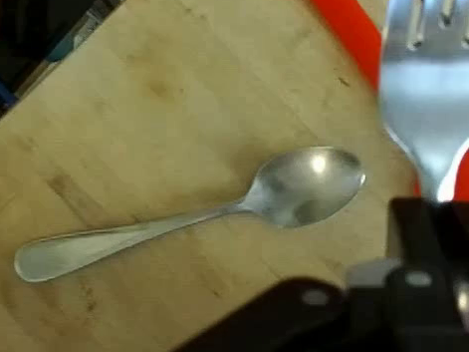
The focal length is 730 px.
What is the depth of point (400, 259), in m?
0.144
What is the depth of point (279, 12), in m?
0.414
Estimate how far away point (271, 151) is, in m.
0.408
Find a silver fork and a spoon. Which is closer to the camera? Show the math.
Silver fork: at (437, 77), depth ≈ 17.2 cm
Spoon: at (309, 181), depth ≈ 38.7 cm
Comparison: 17.2 < 38.7
Closer: silver fork
